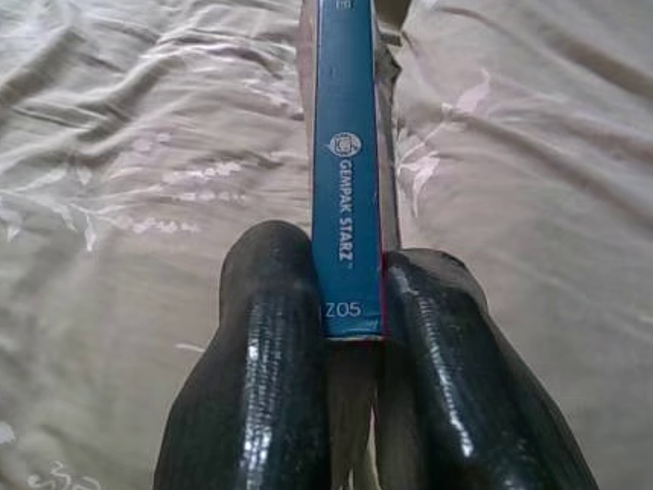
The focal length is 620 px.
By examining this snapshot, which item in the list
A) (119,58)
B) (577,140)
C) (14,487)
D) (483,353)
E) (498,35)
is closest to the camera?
(483,353)

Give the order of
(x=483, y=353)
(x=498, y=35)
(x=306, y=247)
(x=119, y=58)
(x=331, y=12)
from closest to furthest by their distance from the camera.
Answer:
(x=483, y=353)
(x=306, y=247)
(x=331, y=12)
(x=498, y=35)
(x=119, y=58)

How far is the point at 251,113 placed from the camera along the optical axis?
56.0 cm

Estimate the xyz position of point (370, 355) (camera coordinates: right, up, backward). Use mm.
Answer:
(6, -15, -84)

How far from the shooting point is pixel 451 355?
6.8cm

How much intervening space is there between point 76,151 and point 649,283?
424mm

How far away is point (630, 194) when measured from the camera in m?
0.390

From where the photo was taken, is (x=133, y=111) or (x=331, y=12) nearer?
(x=331, y=12)

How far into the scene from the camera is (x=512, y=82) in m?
0.462

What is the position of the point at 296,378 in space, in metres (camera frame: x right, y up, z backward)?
(-0.003, -0.014, -0.065)

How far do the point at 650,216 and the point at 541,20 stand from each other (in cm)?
21.4

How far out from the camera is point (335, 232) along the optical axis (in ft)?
0.295

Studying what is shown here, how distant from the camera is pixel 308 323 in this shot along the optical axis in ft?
0.239

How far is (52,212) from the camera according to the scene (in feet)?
1.482

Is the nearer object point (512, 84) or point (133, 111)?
point (512, 84)

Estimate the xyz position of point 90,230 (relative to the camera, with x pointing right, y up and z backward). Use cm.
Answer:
(-17.6, 1.1, -44.8)

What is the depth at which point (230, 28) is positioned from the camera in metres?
0.631

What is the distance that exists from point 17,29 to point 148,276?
32.5cm

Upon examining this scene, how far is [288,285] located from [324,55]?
0.176ft

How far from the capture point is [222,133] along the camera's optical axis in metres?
0.537

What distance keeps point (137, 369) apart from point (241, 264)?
0.318 m

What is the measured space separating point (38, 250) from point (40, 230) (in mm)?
19
